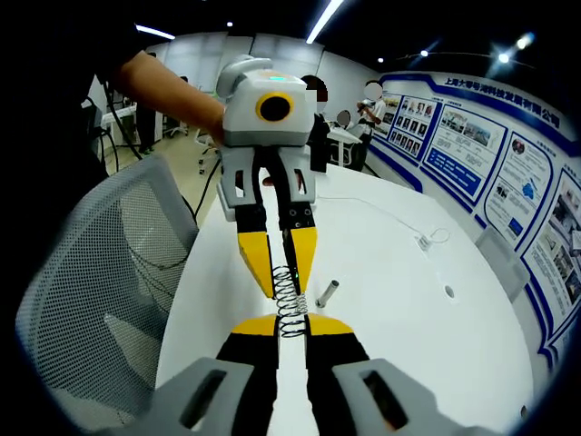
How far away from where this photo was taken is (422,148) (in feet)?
7.627

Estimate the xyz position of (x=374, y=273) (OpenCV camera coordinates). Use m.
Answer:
(0.165, 0.100, 0.357)

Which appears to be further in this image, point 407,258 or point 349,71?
point 349,71

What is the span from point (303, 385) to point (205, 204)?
1698mm

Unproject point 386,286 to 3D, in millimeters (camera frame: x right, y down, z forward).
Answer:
(183, 123, 334)

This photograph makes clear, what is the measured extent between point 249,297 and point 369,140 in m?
2.643

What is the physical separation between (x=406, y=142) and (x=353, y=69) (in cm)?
255.0

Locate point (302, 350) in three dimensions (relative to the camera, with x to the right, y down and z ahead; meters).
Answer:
(0.012, 0.164, 0.212)

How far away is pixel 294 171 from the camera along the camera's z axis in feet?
0.523

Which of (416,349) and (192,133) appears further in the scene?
(192,133)

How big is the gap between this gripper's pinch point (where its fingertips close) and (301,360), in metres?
0.134

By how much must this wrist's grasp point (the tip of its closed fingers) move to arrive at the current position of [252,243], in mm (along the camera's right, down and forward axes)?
(-33, -48, 9)

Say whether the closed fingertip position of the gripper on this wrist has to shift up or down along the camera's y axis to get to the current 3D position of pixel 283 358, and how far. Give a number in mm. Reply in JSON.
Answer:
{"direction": "down", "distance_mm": 106}

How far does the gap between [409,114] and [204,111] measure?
145.28 inches

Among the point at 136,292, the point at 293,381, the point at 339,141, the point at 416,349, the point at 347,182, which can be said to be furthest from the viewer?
the point at 339,141

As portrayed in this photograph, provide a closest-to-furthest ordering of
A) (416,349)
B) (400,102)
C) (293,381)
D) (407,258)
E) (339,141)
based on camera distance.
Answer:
(293,381) → (416,349) → (407,258) → (339,141) → (400,102)

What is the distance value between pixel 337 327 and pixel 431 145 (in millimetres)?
3123

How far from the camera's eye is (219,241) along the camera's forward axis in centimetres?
32.8

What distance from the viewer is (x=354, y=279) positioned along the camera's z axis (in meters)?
0.334

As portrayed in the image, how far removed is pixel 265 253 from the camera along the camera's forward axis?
134 mm

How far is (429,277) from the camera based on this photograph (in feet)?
1.261

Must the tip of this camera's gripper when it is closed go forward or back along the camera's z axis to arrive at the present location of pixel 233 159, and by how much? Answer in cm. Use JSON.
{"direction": "forward", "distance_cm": 2.4}

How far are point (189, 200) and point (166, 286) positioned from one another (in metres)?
1.594

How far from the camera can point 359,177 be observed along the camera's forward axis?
816 millimetres

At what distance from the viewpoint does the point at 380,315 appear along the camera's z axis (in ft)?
0.910

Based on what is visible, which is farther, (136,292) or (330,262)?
(330,262)

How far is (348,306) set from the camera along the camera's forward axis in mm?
283
